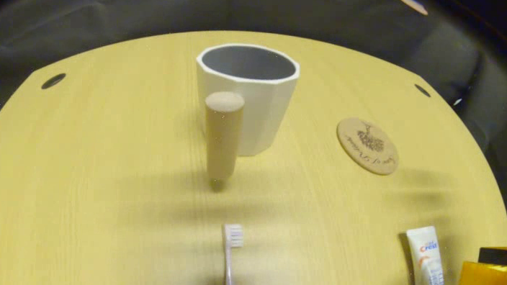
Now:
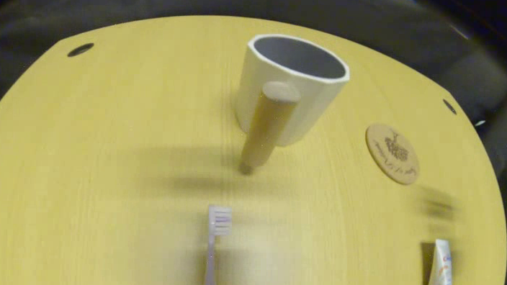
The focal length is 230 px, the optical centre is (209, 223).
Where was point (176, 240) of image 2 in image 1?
[157, 257]
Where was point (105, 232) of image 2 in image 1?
[90, 256]
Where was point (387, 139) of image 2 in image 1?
[360, 132]
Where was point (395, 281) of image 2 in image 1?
[388, 273]
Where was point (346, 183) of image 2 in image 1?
[321, 182]
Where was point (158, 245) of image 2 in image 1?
[141, 264]
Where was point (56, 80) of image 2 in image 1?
[34, 113]
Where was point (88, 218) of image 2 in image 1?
[73, 244]
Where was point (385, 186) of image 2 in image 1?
[363, 179]
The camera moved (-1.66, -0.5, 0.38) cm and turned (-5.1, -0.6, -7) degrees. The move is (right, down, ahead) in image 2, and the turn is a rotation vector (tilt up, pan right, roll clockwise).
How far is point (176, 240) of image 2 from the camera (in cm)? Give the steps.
Match in image 1: (157, 257)
Lens distortion: too large to triangulate
Estimated depth ≈ 17.9 cm
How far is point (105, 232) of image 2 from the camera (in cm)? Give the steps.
Match in image 1: (90, 256)
Lens distortion: too large to triangulate
Estimated depth ≈ 18.0 cm
